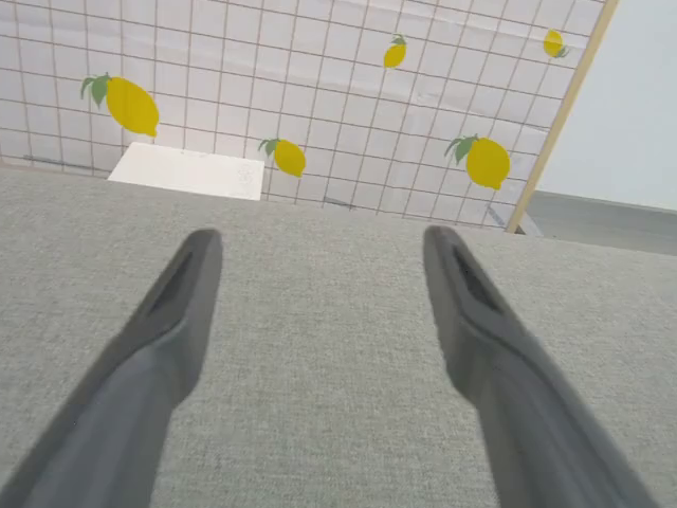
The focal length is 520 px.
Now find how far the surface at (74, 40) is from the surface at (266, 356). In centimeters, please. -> Roughly 63.3 centimeters.
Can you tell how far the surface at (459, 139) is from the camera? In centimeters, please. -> Roughly 78.5 centimeters.
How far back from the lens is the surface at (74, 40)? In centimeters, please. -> Roughly 65.7 centimeters.
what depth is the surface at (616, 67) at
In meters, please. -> Roughly 0.903 meters.
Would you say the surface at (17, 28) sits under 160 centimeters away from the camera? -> Yes.
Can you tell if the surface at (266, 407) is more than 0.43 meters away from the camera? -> No.
